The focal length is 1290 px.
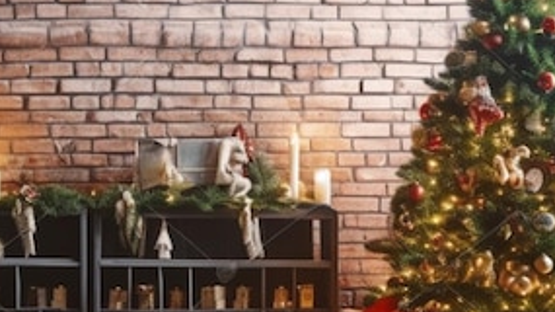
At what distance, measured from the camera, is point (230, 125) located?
6720 mm

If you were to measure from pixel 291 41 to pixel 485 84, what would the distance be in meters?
1.39

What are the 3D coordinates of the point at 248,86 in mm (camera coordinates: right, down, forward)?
(-153, -361, 6744)

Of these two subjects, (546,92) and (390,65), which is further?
(390,65)

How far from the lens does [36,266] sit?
6246mm

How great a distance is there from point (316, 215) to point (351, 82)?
2.95 feet

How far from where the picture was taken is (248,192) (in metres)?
6.18

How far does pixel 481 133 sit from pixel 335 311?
3.85 ft

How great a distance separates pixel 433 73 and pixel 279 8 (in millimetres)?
870

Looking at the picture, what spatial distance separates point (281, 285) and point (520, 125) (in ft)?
4.92

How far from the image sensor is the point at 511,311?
564 centimetres

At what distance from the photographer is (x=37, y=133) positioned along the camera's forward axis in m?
6.66

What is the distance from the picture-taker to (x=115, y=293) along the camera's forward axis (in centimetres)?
626

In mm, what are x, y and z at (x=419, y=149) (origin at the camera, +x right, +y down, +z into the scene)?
(634, -32, 5859)

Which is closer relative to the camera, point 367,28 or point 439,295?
point 439,295

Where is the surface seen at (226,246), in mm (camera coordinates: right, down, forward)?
(-254, 453, 6476)

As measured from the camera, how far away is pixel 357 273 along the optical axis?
678cm

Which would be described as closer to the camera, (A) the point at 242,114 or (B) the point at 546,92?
(B) the point at 546,92

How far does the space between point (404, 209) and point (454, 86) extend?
59 centimetres

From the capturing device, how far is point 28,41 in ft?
21.9

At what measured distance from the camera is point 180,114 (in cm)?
672
